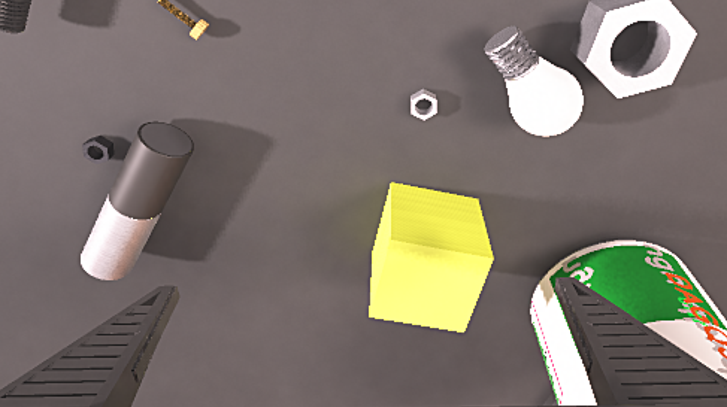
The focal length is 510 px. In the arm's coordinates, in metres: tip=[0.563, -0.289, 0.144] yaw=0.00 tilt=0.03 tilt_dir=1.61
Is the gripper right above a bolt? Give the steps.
Bolt: at (185, 18)
Going straight down, the gripper lands at: (374, 164)
Offset right in the image: about -0.064 m
Offset up in the image: about 0.063 m
Image right, in the arm's axes = (cos(yaw), sin(yaw)) = (cos(0.00), sin(0.00)) = (1.000, 0.000)
Image up, in the arm's axes = (-sin(yaw), cos(yaw)) = (0.000, 1.000)
Move = offset right * image right + offset up * image up = -0.064 * (1.000, 0.000) + 0.063 * (0.000, 1.000) = (-0.064, 0.063) m
Target = tip + move = (0.563, -0.289) + (-0.064, 0.063) = (0.499, -0.226) m
Length of the move = sqrt((-0.064)^2 + 0.063^2) = 0.090 m
Lined up (within 0.02 m)? 0.090 >= 0.02, so no
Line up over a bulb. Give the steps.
Bulb: at (535, 85)
Going straight down, the gripper lands at: (374, 164)
Offset right in the image: about 0.057 m
Offset up in the image: about 0.042 m
Image right, in the arm's axes = (cos(yaw), sin(yaw)) = (cos(0.00), sin(0.00)) = (1.000, 0.000)
Image up, in the arm's axes = (-sin(yaw), cos(yaw)) = (0.000, 1.000)
Move = offset right * image right + offset up * image up = 0.057 * (1.000, 0.000) + 0.042 * (0.000, 1.000) = (0.057, 0.042) m
Target = tip + move = (0.563, -0.289) + (0.057, 0.042) = (0.620, -0.247) m
Length of the move = sqrt(0.057^2 + 0.042^2) = 0.071 m
Already lined up (within 0.02 m)? 0.071 >= 0.02, so no
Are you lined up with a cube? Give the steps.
Cube: at (429, 258)
Going straight down, the gripper lands at: (374, 164)
Offset right in the image: about 0.020 m
Offset up in the image: about -0.018 m
Image right, in the arm's axes = (cos(yaw), sin(yaw)) = (cos(0.00), sin(0.00)) = (1.000, 0.000)
Image up, in the arm's axes = (-sin(yaw), cos(yaw)) = (0.000, 1.000)
Move = offset right * image right + offset up * image up = 0.020 * (1.000, 0.000) + (-0.018) * (0.000, 1.000) = (0.020, -0.018) m
Target = tip + move = (0.563, -0.289) + (0.020, -0.018) = (0.583, -0.307) m
Length of the move = sqrt(0.020^2 + (-0.018)^2) = 0.027 m
Lined up (within 0.02 m)? 0.027 >= 0.02, so no
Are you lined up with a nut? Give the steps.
Nut: at (426, 112)
Going straight down, the gripper lands at: (374, 164)
Offset right in the image: about 0.021 m
Offset up in the image: about 0.025 m
Image right, in the arm's axes = (cos(yaw), sin(yaw)) = (cos(0.00), sin(0.00)) = (1.000, 0.000)
Image up, in the arm's axes = (-sin(yaw), cos(yaw)) = (0.000, 1.000)
Move = offset right * image right + offset up * image up = 0.021 * (1.000, 0.000) + 0.025 * (0.000, 1.000) = (0.021, 0.025) m
Target = tip + move = (0.563, -0.289) + (0.021, 0.025) = (0.584, -0.264) m
Length of the move = sqrt(0.021^2 + 0.025^2) = 0.033 m
Lined up (within 0.02 m)? 0.033 >= 0.02, so no
